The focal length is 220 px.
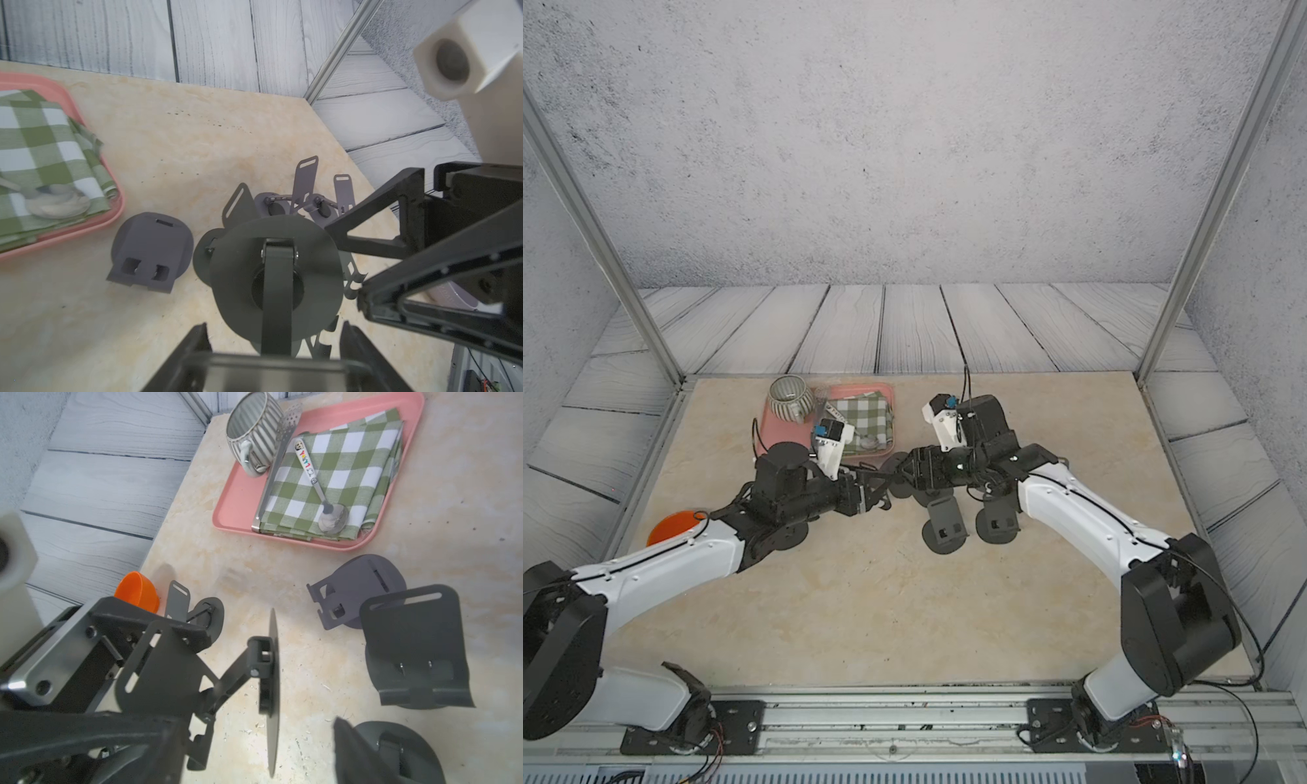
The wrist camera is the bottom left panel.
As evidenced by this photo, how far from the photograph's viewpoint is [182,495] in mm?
560

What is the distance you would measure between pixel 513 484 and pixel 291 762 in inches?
13.90

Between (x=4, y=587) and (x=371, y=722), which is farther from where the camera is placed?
(x=371, y=722)

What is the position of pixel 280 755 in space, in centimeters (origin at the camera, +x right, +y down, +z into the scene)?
(2.3, 18.7, 25.2)

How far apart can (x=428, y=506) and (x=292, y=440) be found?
223 millimetres

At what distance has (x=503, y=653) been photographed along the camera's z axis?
0.614ft

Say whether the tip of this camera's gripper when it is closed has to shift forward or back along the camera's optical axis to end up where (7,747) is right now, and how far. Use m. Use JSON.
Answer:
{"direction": "back", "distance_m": 0.017}

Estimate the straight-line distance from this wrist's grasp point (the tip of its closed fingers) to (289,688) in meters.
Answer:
0.195

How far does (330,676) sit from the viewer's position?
25.2cm

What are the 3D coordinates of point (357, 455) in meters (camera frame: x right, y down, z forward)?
(0.130, -0.166, 0.309)

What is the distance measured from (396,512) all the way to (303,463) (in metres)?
0.150

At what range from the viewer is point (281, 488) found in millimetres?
355

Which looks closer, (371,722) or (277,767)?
(371,722)

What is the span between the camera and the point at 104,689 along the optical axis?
139mm

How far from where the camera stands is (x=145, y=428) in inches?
21.48

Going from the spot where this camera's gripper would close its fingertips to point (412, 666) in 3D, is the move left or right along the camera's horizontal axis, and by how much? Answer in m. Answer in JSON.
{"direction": "right", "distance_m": 0.112}

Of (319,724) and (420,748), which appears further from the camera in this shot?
(319,724)

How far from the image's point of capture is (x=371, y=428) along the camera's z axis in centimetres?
30.9

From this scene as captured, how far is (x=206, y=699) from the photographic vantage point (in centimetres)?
14.5

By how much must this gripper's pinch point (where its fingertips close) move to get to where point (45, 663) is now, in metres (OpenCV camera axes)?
(-0.104, -0.022, 0.011)

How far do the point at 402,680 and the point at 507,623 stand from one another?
0.114 meters

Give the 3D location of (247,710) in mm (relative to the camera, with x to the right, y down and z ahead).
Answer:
(-19, 156, 291)

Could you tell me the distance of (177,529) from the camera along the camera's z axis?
0.525 meters

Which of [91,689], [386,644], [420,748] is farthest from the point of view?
[420,748]

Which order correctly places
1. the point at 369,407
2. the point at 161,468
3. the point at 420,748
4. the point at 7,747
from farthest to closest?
1. the point at 161,468
2. the point at 369,407
3. the point at 420,748
4. the point at 7,747

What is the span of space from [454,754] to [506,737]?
3.9cm

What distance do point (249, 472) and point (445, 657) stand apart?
1.134 ft
